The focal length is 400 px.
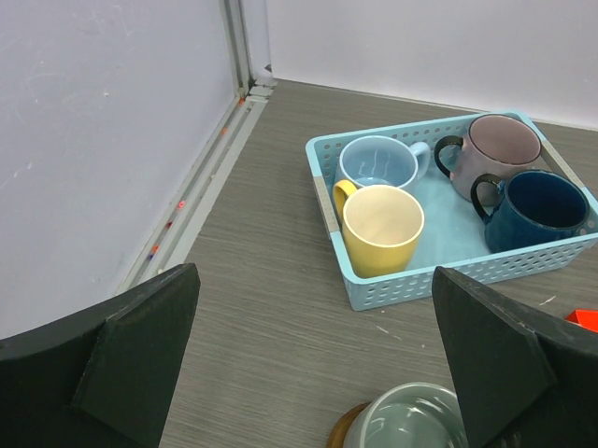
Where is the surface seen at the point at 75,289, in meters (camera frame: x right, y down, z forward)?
(-0.246, 0.073, 0.456)

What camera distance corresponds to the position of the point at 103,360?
0.087 meters

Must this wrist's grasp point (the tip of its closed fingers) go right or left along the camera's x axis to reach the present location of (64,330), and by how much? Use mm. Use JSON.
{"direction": "left", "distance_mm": 55}

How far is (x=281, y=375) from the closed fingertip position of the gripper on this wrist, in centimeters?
29.5

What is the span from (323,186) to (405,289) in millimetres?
142

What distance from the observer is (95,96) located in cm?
42.7

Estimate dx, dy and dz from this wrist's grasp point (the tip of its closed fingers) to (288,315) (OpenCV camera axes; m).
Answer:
(-0.017, 0.082, 0.300)

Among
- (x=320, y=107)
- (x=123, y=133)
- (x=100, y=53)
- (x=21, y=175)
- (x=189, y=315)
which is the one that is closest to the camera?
(x=189, y=315)

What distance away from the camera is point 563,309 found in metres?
0.437

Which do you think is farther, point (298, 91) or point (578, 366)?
point (298, 91)

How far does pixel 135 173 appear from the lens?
0.517 m

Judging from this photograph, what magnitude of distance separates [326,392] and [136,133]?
0.374m

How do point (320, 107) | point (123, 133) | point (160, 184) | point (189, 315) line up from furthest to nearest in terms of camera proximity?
point (320, 107), point (160, 184), point (123, 133), point (189, 315)

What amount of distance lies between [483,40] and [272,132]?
346 millimetres

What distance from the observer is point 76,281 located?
17.86 inches

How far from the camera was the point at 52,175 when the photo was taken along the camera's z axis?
0.396 metres

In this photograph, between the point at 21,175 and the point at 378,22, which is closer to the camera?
the point at 21,175

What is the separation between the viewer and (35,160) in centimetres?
37.4

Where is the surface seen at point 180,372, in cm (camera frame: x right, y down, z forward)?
(-12.0, 15.2, 41.6)

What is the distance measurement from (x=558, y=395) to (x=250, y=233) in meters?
0.461

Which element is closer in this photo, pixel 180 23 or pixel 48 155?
pixel 48 155

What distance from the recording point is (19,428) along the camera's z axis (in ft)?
0.214

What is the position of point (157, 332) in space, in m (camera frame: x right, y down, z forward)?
(-0.040, 0.031, 0.115)

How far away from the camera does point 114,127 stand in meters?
0.465

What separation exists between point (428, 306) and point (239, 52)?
52.7 centimetres

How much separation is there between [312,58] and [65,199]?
1.497 feet

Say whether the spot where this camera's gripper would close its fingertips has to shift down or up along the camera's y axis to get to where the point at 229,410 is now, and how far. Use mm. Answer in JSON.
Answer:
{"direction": "down", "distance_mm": 162}
